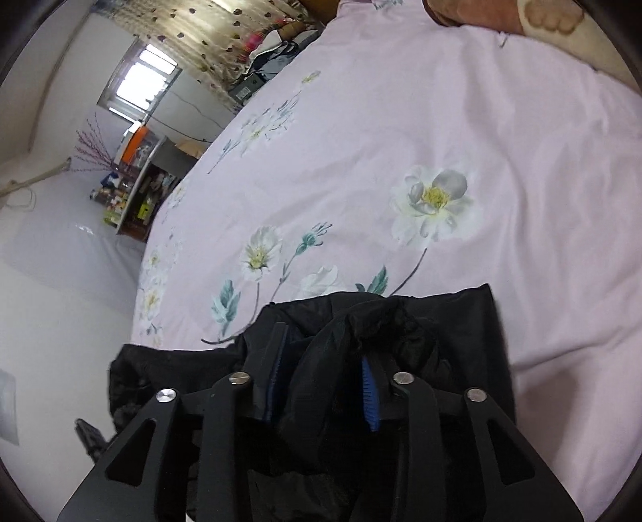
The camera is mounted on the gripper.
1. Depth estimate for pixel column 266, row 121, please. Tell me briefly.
Roughly 0.583 meters from the viewpoint.
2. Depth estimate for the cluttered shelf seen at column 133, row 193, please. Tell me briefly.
Roughly 1.313 meters from the viewpoint.
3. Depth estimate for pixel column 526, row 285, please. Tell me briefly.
Roughly 0.137 meters from the viewpoint.
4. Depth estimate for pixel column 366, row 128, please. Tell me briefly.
Roughly 0.313 meters from the viewpoint.
